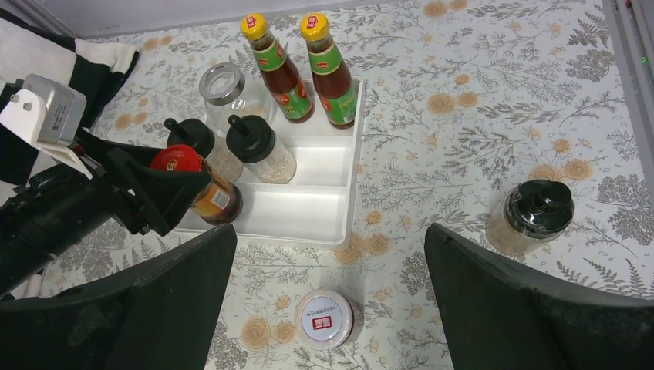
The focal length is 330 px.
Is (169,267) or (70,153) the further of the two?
(70,153)

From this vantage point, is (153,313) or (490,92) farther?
(490,92)

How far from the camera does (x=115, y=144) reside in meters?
0.34

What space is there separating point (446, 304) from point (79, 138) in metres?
0.34

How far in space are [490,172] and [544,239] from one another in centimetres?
14.7

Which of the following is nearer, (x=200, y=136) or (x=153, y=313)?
(x=153, y=313)

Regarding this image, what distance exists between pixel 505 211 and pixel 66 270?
68.3 cm

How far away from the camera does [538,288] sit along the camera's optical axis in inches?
2.93

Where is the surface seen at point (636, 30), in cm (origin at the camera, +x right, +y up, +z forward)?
(46.3, 24.0, 50.0)

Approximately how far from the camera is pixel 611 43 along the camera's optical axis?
0.49 meters

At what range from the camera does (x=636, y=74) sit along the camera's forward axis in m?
0.47

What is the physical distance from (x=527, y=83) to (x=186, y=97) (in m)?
0.60

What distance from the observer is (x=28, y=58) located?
57.5 cm

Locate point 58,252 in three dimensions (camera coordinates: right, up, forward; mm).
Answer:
(-230, -54, 280)

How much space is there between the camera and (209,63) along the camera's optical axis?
674 millimetres

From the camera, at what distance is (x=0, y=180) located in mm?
517

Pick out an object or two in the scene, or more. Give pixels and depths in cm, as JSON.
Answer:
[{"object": "white-lidded jar", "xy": [325, 317], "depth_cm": 34.8}, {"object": "lone black-capped jar", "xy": [536, 216], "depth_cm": 32.2}]

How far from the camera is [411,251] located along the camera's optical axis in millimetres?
446
